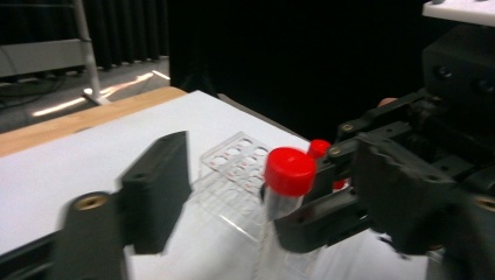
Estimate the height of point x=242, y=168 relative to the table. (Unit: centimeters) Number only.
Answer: 6.8
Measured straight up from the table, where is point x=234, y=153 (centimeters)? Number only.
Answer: 6.7
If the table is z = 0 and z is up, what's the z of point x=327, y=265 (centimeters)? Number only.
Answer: 0.0
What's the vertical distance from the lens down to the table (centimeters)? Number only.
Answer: 25.4
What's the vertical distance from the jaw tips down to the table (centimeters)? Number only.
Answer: 18.5
